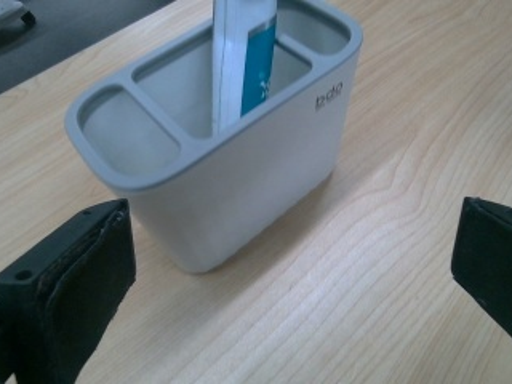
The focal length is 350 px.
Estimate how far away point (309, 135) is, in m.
0.20
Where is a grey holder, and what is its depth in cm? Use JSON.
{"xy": [236, 184], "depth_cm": 17.4}
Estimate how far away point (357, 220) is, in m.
0.24
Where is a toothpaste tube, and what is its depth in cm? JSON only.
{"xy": [245, 61], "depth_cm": 17.9}
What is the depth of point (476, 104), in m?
0.29
